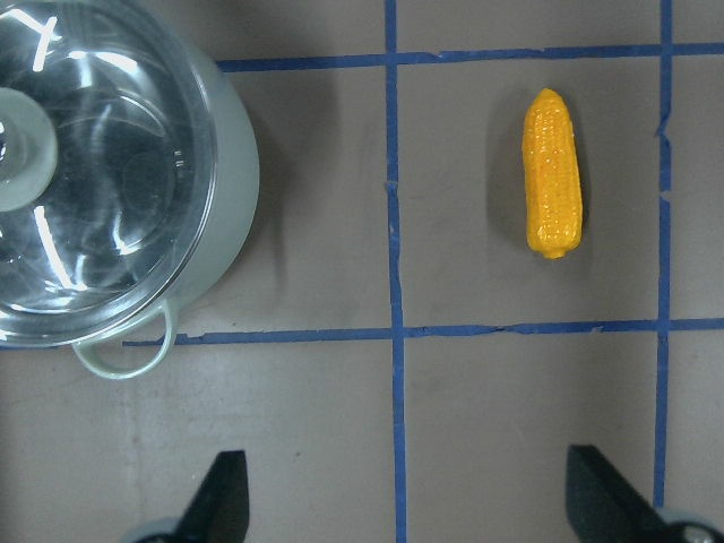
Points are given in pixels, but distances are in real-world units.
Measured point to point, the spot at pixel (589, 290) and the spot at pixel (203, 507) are 42 cm apart.
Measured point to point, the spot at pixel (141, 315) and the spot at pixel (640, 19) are 46 cm apart.
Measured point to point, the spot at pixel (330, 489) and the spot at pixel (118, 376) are 23 cm apart.
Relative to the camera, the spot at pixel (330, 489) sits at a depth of 48 cm.
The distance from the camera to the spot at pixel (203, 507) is 12 cm.
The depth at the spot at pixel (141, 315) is 34 cm.
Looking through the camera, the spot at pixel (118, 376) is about 35 cm away.
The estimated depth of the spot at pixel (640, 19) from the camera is 44 cm.
